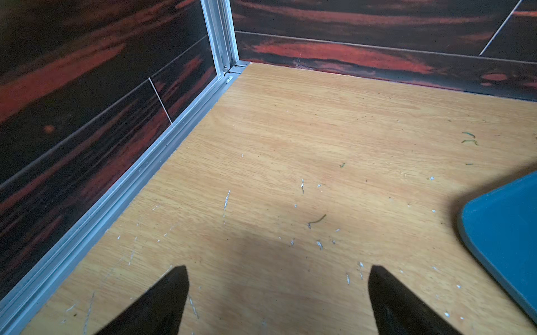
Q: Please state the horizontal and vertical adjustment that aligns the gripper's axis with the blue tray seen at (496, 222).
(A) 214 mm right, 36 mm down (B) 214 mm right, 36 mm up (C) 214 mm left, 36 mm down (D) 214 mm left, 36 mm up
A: (A) 214 mm right, 36 mm down
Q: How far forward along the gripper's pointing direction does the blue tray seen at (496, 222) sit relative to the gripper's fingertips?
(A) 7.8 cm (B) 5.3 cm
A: (A) 7.8 cm
